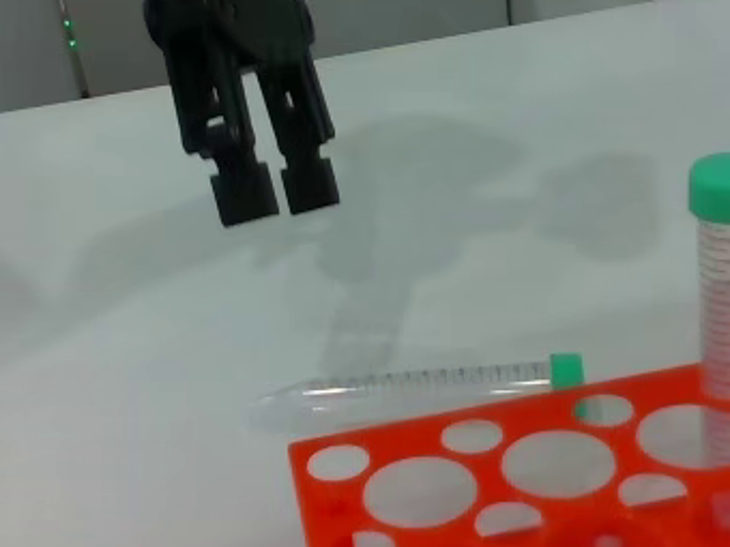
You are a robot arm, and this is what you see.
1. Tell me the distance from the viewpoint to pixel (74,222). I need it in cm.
Approximately 63.5 cm
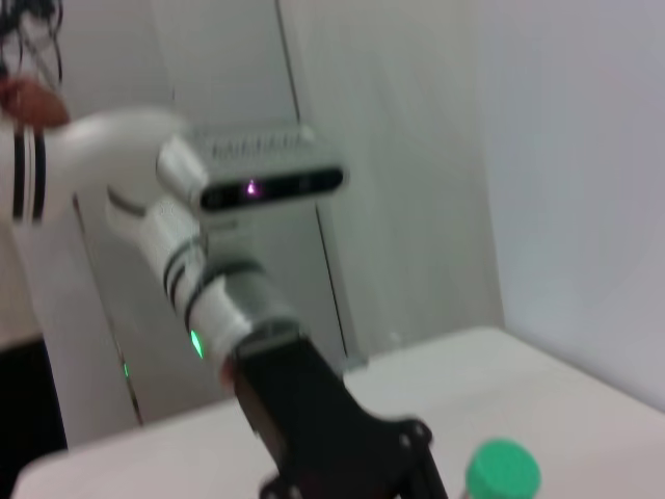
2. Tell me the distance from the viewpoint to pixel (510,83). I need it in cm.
Approximately 71.4 cm
